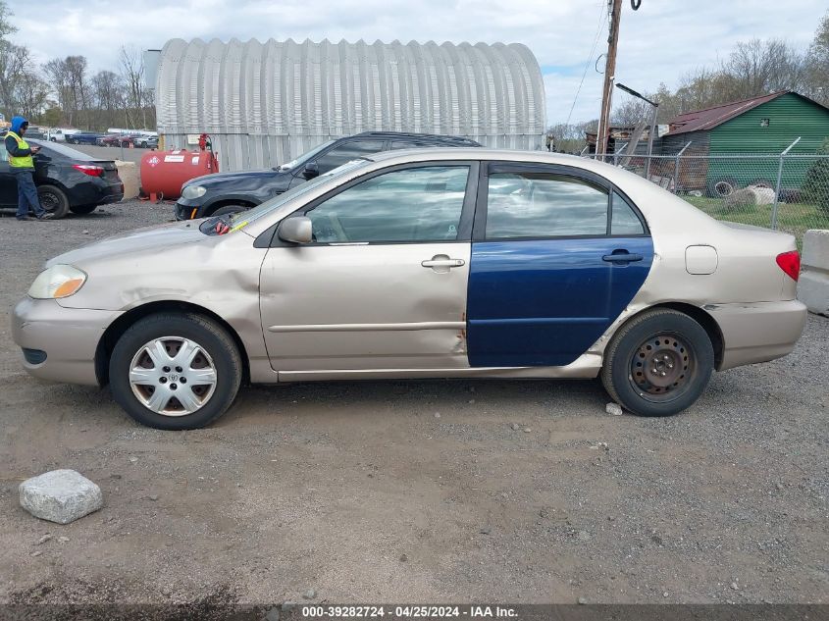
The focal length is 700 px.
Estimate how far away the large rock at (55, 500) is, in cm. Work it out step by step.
Edges: (19, 496), (102, 496)
Actual size: about 37.8 cm
Size in pixels = 102 - 19 = 83 px
Depth = focal length * actual size / size in pixels = 700 * 37.8 / 83 = 318.8 cm
